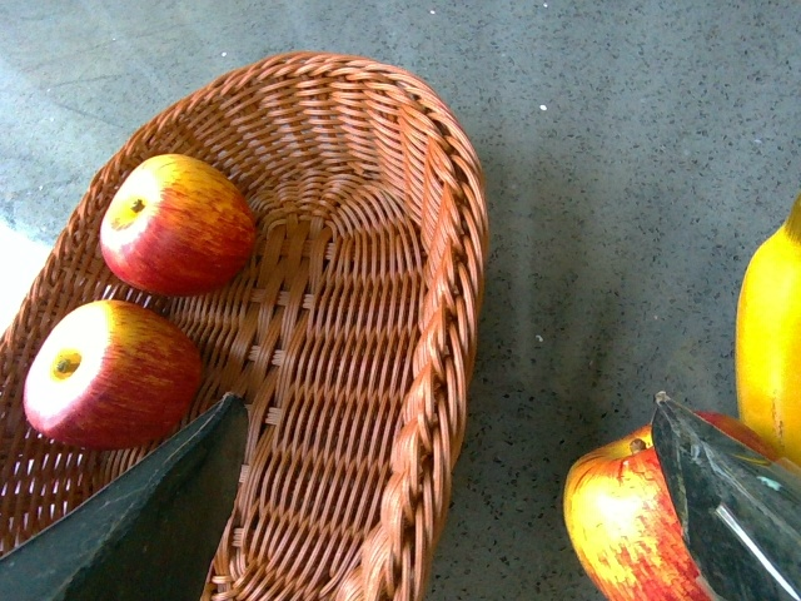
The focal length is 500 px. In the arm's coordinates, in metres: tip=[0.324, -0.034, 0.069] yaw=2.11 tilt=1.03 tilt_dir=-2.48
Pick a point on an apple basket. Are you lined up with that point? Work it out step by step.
Apple basket: at (344, 338)
Going straight down, the gripper lands at: (474, 503)
Offset right in the picture ≈ -0.060 m
Offset up in the picture ≈ 0.078 m
Picture right, in the arm's axes = (cos(yaw), sin(yaw)) = (cos(2.11), sin(2.11)) = (-0.513, 0.858)
Picture up, in the arm's axes = (-sin(yaw), cos(yaw)) = (-0.858, -0.513)
Move = offset right · picture right + offset up · picture up = -0.060 · (-0.513, 0.858) + 0.078 · (-0.858, -0.513) = (-0.036, -0.091) m
New position = tip + move = (0.324, -0.034) + (-0.036, -0.091) = (0.288, -0.125) m
Length of the move = √((-0.036)² + (-0.091)²) = 0.098 m
Lined up (within 0.02 m)? 0.098 ≥ 0.02, so no
